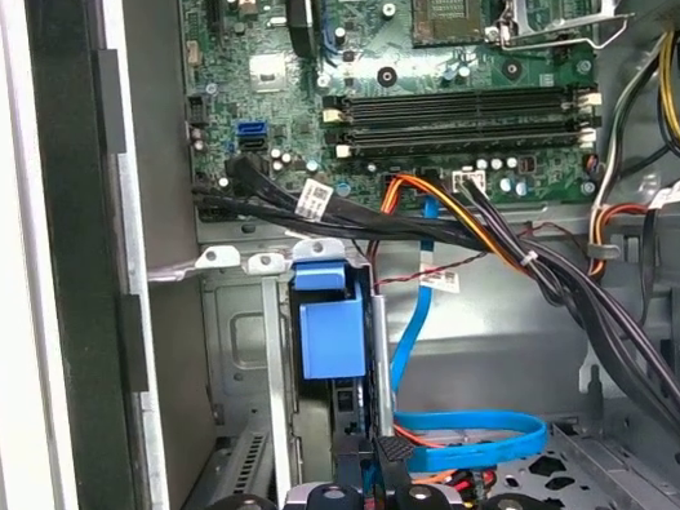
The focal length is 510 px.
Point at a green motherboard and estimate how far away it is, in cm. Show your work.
Position in the image: (405, 88)
Edge pixels: (186, 76), (594, 76)
Apparent span = 594 - 186 = 408 px
Physical span ≈ 24.7 cm
Depth = focal length · physical span / apparent span = 510 · 24.7 / 408 = 30.9 cm
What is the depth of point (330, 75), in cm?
30.8
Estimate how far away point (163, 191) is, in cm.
25.3
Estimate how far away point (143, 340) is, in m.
0.166
